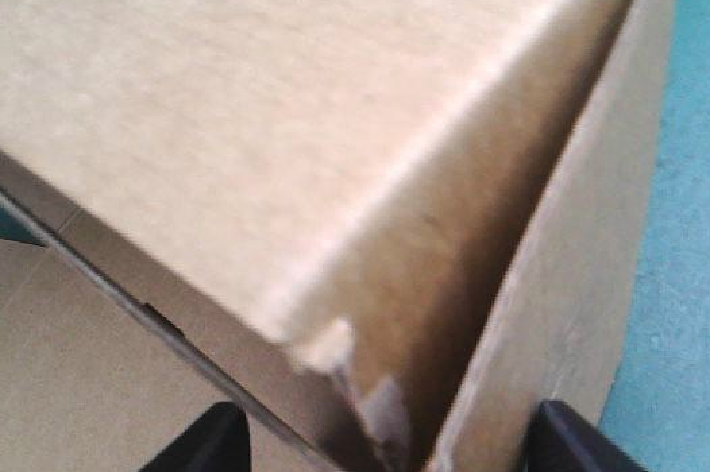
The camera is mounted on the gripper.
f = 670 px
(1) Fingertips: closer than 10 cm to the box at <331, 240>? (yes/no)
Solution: Yes
